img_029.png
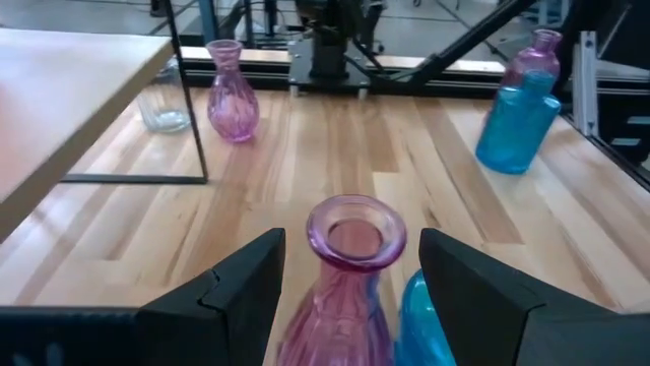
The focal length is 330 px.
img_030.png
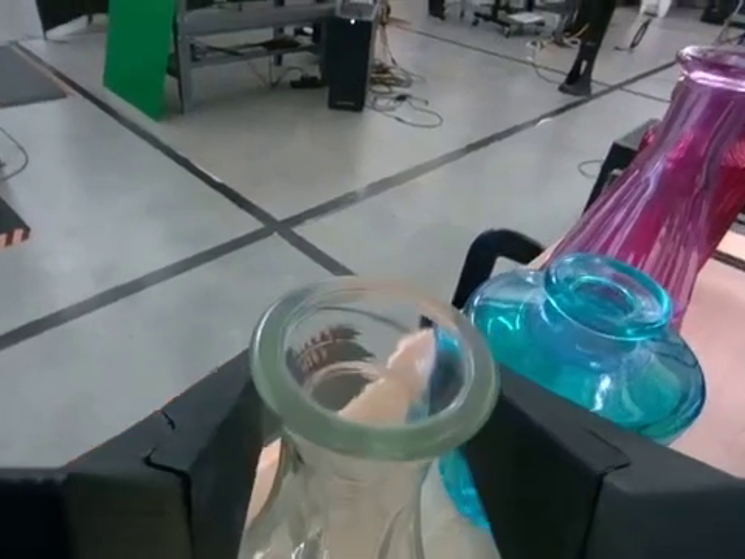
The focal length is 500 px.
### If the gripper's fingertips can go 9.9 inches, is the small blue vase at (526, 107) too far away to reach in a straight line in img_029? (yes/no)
Yes.

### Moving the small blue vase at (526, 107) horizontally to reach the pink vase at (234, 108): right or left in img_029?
Left.

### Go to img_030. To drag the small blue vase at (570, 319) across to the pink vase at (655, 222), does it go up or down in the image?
Up.

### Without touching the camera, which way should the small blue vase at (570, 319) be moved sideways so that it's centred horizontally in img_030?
Left.

